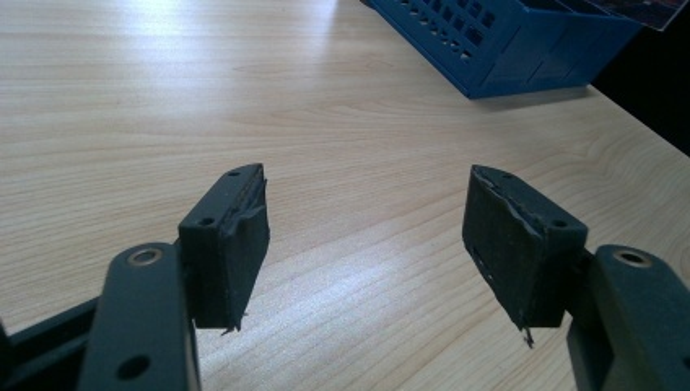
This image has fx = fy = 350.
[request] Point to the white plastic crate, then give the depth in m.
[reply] This photo doesn't show any white plastic crate.
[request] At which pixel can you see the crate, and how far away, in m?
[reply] (505, 41), 0.305 m
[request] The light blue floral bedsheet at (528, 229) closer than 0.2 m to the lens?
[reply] I don't see a light blue floral bedsheet.
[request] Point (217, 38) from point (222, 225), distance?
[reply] About 0.260 m, straight-line.
